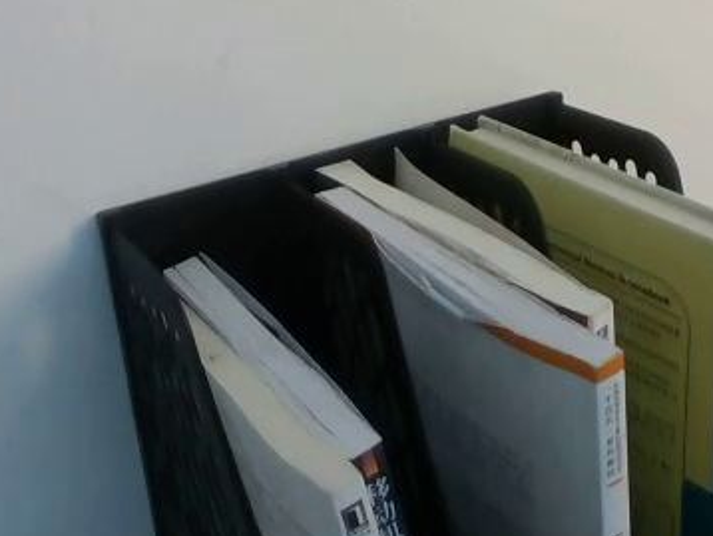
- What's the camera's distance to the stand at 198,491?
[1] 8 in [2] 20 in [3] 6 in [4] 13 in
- [2]
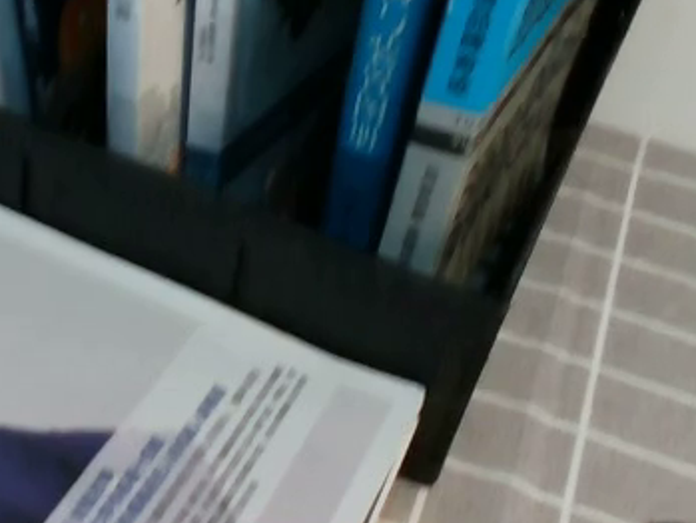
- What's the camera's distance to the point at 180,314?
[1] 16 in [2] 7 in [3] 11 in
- [1]
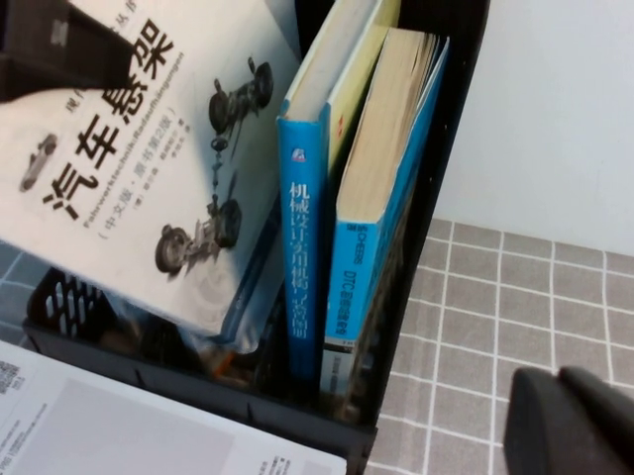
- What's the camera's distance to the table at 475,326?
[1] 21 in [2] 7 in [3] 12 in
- [1]
